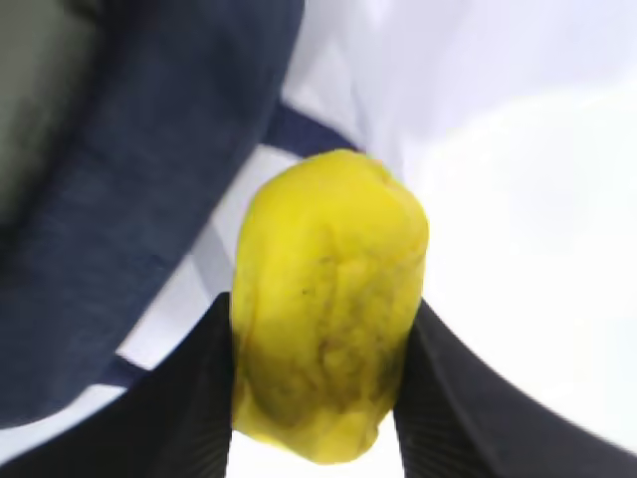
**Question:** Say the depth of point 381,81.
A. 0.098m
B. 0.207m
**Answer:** B

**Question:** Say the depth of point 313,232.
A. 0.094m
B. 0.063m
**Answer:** A

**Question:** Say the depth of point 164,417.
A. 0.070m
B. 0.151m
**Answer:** A

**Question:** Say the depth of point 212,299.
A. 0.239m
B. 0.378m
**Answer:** A

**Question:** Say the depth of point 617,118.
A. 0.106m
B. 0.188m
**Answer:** B

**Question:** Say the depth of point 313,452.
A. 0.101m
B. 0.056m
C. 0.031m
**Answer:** A

